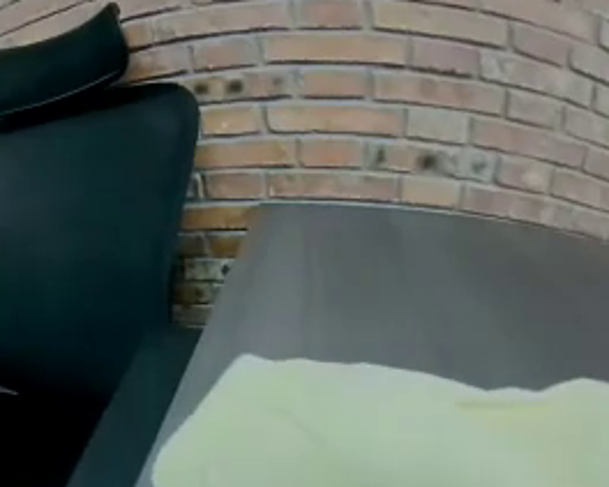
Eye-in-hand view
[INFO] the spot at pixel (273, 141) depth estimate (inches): 26.2
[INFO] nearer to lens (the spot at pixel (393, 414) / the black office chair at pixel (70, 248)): spot at pixel (393, 414)
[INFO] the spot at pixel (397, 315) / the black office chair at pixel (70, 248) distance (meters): 0.507
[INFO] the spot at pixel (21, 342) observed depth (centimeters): 49.6
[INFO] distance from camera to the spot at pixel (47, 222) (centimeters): 50.6
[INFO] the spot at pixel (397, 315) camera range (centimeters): 32.8
